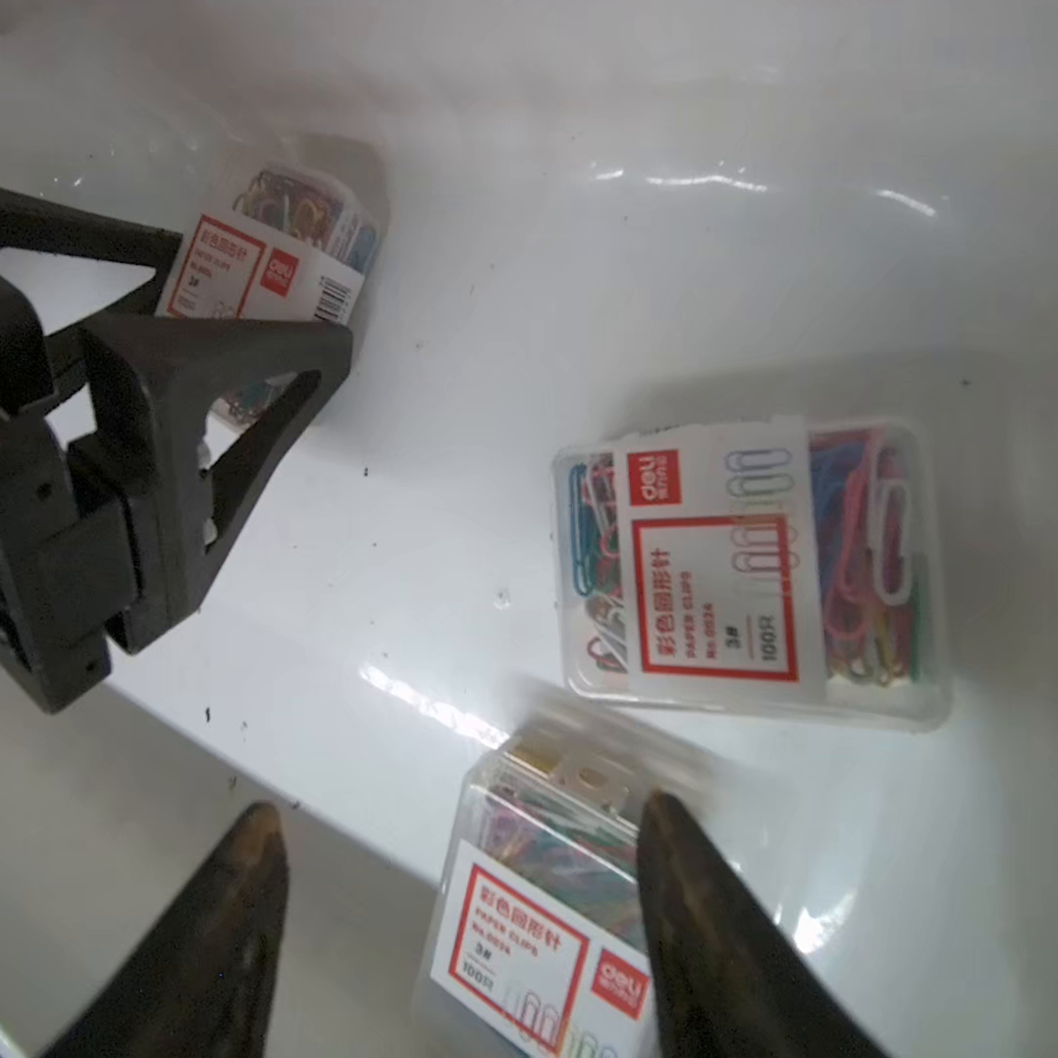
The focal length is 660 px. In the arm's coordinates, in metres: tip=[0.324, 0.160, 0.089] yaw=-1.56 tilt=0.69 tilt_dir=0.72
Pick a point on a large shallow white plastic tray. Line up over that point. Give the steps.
Large shallow white plastic tray: pixel (740, 147)
Going straight down, the gripper lands at: (607, 702)
Gap right in the picture ≈ 0.032 m
Gap up in the picture ≈ 0.116 m
Picture right, in the arm's axes = (cos(yaw), sin(yaw)) = (cos(-1.56), sin(-1.56)) = (0.011, -1.000)
Picture up, in the arm's axes = (-sin(yaw), cos(yaw)) = (1.000, 0.011)
Move = gap right × picture right + gap up × picture up = 0.032 × (0.011, -1.000) + 0.116 × (1.000, 0.011) = (0.116, -0.031) m
New position = tip + move = (0.324, 0.160) + (0.116, -0.031) = (0.440, 0.129) m
Length of the move = √(0.116² + (-0.031)²) = 0.120 m
Already lined up (within 0.02 m)? 0.120 ≥ 0.02, so no
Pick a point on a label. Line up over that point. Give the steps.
Label: pixel (544, 974)
Going straight down, the gripper lands at: (607, 702)
Gap right in the picture ≈ -0.008 m
Gap up in the picture ≈ -0.049 m
Picture right, in the arm's axes = (cos(yaw), sin(yaw)) = (cos(-1.56), sin(-1.56)) = (0.011, -1.000)
Picture up, in the arm's axes = (-sin(yaw), cos(yaw)) = (1.000, 0.011)
Move = gap right × picture right + gap up × picture up = -0.008 × (0.011, -1.000) + (-0.049) × (1.000, 0.011) = (-0.049, 0.007) m
New position = tip + move = (0.324, 0.160) + (-0.049, 0.007) = (0.275, 0.167) m
Length of the move = √((-0.049)² + 0.007²) = 0.049 m
Already lined up (within 0.02 m)? 0.049 ≥ 0.02, so no
